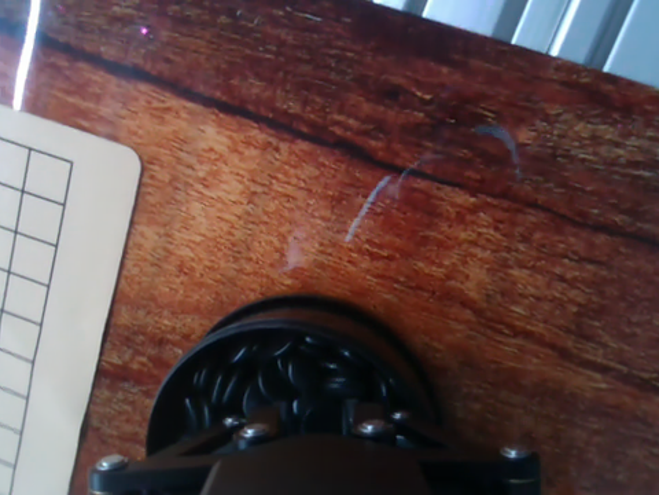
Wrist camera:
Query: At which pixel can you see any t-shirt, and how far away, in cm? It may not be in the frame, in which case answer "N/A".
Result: N/A
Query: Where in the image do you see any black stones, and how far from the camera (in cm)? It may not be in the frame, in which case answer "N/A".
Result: (x=280, y=370), 27 cm
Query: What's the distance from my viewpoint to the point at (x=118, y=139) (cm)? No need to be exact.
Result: About 31 cm.
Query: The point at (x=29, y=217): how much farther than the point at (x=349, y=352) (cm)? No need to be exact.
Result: Roughly 6 cm.
